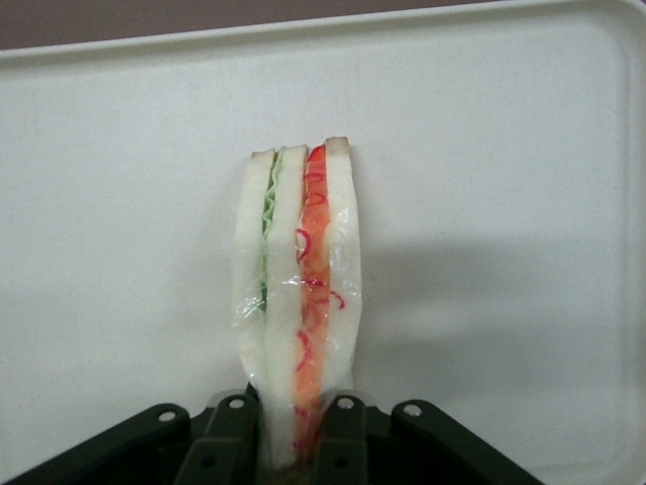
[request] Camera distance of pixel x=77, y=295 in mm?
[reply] Roughly 205mm from the viewpoint.
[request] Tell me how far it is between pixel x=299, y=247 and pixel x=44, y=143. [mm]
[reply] About 149mm, straight-line.
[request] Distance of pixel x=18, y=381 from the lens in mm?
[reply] The depth is 210mm.
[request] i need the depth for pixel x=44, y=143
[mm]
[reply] 194mm.
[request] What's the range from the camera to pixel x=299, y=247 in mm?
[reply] 143mm or so.
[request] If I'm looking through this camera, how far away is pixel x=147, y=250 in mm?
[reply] About 202mm from the camera.
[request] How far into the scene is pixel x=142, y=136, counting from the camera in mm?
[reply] 194mm.
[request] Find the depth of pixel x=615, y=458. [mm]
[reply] I'd estimate 223mm.
